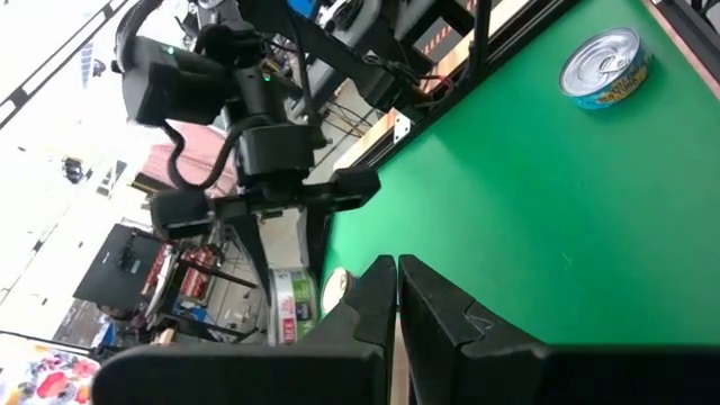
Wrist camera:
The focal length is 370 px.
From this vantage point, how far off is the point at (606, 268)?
33cm.
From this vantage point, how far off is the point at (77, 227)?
413cm.
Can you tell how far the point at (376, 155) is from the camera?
84cm.
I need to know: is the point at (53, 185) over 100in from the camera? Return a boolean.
True
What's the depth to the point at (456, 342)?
6cm.
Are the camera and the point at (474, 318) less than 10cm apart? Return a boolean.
True
